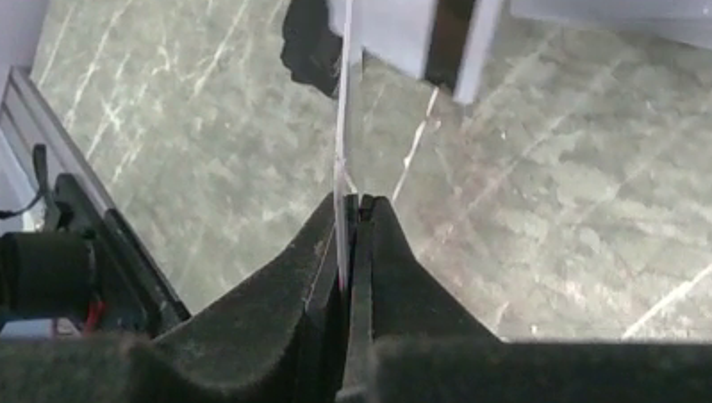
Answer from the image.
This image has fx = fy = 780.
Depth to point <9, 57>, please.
30.2 in.
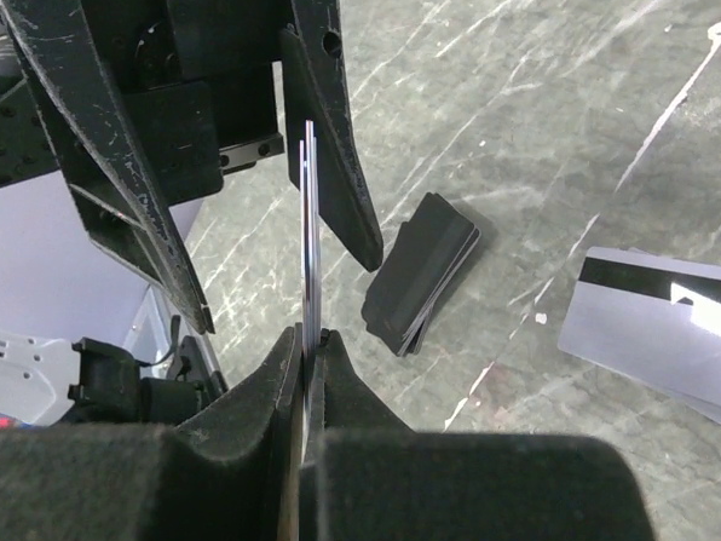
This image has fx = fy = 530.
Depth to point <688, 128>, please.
10.1 in.
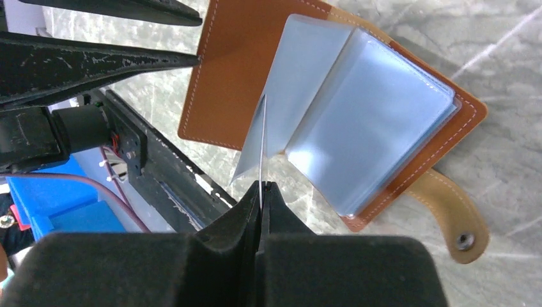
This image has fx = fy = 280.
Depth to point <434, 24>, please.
5.3 in.
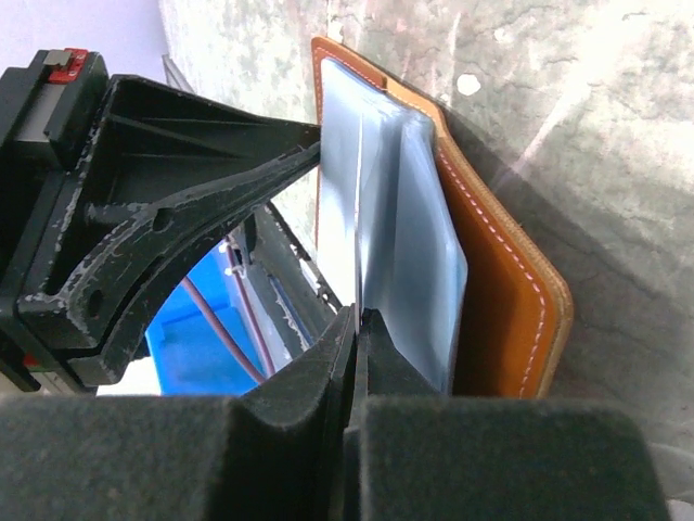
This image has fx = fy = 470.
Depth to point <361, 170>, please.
5.9 in.
